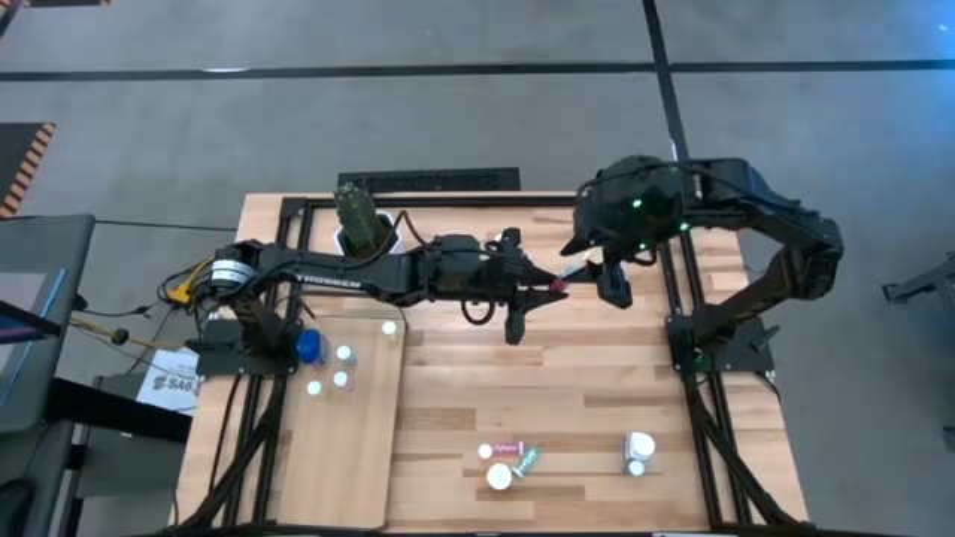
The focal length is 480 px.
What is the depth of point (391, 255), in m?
0.71
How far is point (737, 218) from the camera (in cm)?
52.4
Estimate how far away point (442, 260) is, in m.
0.64
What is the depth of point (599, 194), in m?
0.67
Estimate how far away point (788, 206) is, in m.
0.57
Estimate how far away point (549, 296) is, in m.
0.74
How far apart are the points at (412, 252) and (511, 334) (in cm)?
19.3
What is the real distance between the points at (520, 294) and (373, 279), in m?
0.22
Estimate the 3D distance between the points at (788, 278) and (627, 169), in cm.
33.6
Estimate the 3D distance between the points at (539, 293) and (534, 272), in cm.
3.7
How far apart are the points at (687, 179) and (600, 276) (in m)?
0.15
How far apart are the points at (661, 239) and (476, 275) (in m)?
0.27
